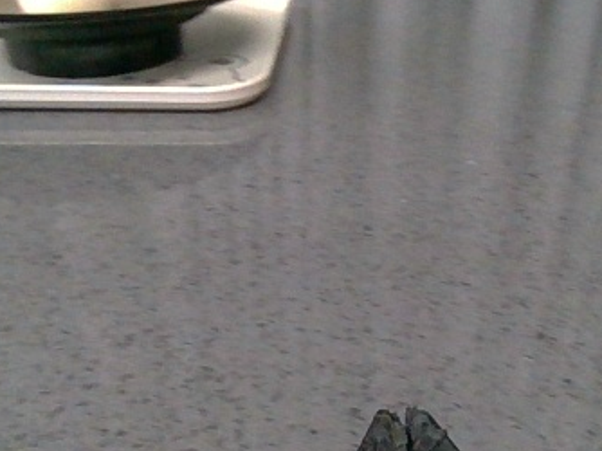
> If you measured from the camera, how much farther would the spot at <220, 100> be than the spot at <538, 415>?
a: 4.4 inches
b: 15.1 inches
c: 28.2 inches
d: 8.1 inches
d
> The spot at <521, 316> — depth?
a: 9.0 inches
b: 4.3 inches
a
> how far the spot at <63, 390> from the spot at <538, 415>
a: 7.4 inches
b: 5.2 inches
b
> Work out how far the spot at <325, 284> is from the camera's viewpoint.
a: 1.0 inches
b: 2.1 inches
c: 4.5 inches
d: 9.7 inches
d
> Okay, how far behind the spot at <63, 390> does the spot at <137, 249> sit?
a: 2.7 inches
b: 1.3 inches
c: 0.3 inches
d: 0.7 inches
a
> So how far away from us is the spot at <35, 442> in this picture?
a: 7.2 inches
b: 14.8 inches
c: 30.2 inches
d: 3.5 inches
a
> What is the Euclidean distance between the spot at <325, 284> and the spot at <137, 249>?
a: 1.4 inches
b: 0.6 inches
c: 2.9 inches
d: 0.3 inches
c
